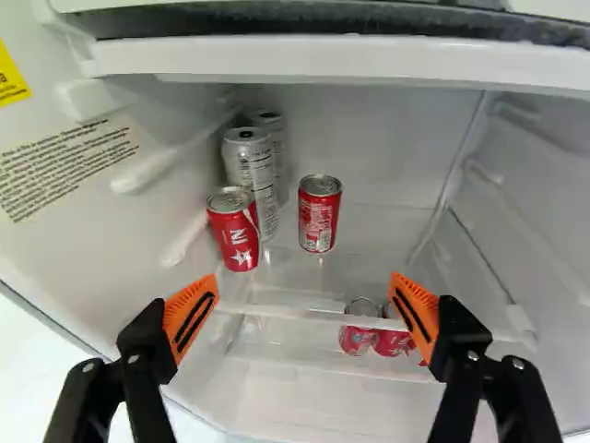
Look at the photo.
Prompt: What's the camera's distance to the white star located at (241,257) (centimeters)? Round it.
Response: approximately 29 cm

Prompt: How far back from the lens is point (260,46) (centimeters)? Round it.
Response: approximately 11 cm

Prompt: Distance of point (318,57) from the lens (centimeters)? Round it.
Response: approximately 11 cm

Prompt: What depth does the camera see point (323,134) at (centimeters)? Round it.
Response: approximately 38 cm

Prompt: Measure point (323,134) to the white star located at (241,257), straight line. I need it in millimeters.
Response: approximately 248 mm

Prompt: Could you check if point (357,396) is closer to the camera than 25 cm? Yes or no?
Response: no

